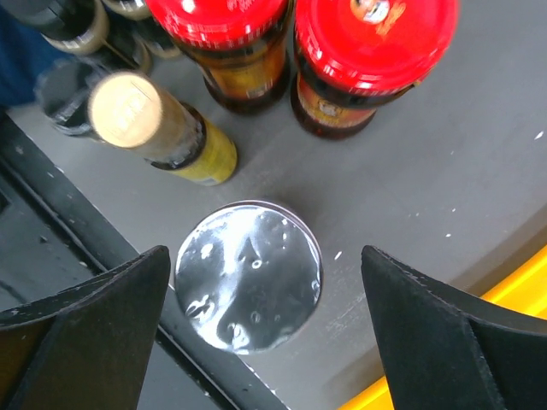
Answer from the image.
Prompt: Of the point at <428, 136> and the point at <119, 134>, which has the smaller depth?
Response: The point at <119, 134>

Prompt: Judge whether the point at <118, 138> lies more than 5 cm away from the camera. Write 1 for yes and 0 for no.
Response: 1

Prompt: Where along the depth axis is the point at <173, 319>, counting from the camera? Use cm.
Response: 28.8 cm

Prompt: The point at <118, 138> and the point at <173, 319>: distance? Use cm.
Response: 20.7 cm

